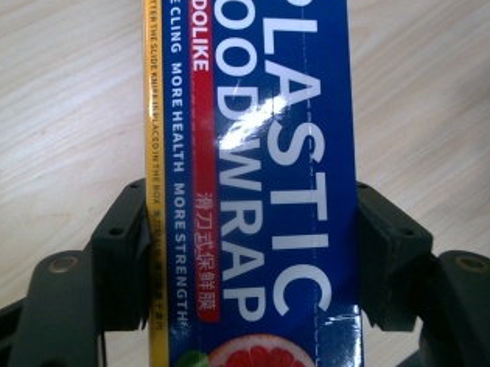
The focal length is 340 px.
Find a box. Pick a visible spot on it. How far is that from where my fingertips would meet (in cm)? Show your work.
Where the fingertips would meet: pixel (240, 203), depth: about 11.4 cm
Box: pixel (251, 168), depth: about 8.6 cm
Forward = object depth - fingertip depth = 8.6 - 11.4 = -2.8 cm
Right of the fingertips: about 0.0 cm
Down from the fingertips: about -1.0 cm
Total distance = sqrt(forward^2 + right^2 + down^2) = sqrt((-2.8)^2 + 0.0^2 + (-1.0)^2) = 3.0 cm
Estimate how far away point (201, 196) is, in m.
0.084
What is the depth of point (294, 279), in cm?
8.4
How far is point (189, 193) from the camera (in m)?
0.084
